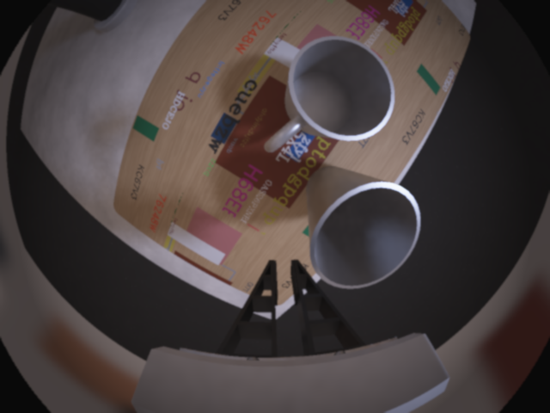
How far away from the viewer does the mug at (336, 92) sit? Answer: About 0.170 m
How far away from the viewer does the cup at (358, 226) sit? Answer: About 0.179 m
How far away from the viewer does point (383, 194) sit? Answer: About 0.139 m
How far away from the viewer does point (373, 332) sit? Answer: About 1.357 m
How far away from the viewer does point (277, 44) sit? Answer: About 0.153 m
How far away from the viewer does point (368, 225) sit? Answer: About 0.168 m
